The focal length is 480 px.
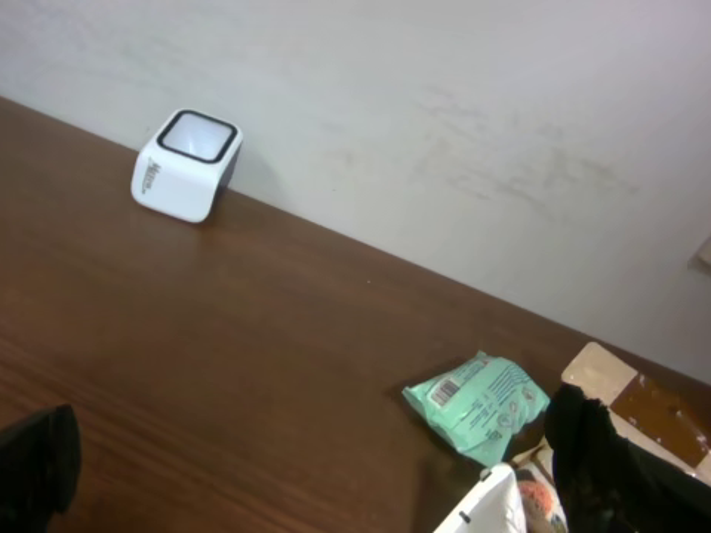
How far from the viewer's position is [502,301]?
25.44 inches

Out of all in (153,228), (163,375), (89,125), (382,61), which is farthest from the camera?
(89,125)

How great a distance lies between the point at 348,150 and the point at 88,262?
33.2 centimetres

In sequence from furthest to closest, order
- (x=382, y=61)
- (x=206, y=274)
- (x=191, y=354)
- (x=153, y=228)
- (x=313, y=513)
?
(x=382, y=61) → (x=153, y=228) → (x=206, y=274) → (x=191, y=354) → (x=313, y=513)

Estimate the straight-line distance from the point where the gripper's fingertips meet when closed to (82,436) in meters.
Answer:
0.230

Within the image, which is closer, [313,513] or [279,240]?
[313,513]

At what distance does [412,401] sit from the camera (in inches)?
14.69

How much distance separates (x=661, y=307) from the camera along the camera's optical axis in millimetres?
624

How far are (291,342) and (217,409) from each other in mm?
104

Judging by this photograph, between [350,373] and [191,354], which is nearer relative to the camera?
[191,354]

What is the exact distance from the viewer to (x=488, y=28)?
1.715 feet

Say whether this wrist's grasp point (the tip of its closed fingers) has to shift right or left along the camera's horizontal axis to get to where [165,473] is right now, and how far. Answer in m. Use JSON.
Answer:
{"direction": "left", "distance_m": 0.097}

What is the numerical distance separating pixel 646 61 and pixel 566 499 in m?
0.555

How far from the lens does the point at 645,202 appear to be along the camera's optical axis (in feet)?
1.887

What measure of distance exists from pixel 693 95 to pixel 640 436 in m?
0.352

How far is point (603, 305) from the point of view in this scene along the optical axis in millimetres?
633

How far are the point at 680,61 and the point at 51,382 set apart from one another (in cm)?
62.9

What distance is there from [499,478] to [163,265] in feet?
1.056

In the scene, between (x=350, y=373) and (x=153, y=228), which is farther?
(x=153, y=228)

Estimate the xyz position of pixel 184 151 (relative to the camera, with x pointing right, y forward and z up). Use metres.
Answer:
(-0.187, 0.506, 0.125)

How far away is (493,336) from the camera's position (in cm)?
55.2

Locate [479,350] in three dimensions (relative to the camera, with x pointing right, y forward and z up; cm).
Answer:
(12.6, 51.5, -8.7)

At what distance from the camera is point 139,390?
30.3 centimetres

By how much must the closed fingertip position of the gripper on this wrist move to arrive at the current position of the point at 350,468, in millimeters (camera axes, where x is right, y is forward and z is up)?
(6, 224, -99)

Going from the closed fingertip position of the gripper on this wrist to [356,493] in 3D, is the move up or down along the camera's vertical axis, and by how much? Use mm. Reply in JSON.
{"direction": "down", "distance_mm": 108}

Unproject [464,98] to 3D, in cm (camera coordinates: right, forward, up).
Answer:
(12.0, 55.4, 18.9)

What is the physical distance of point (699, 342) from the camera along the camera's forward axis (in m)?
0.636
